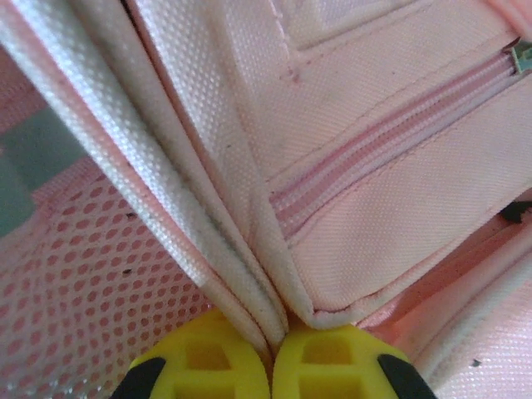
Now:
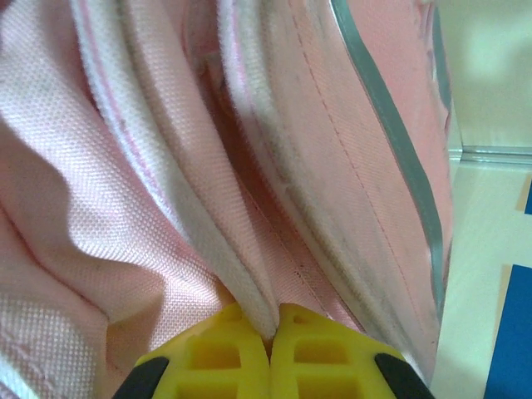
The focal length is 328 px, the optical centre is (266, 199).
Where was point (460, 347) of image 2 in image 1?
out of view
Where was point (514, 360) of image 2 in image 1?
out of view
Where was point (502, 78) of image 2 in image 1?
out of view
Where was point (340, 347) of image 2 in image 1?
on the gripper
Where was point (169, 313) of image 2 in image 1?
out of view
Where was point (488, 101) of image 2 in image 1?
out of view
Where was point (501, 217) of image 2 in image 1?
out of view
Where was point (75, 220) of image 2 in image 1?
out of view
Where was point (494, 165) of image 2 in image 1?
out of view
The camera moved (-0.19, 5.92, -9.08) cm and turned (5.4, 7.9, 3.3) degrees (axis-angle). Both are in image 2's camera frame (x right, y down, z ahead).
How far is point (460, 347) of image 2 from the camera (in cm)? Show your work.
Match in image 1: out of view, so can't triangulate
Estimated depth ≈ 60.3 cm
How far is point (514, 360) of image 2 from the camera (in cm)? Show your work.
Match in image 1: out of view, so can't triangulate
Estimated depth ≈ 55.6 cm
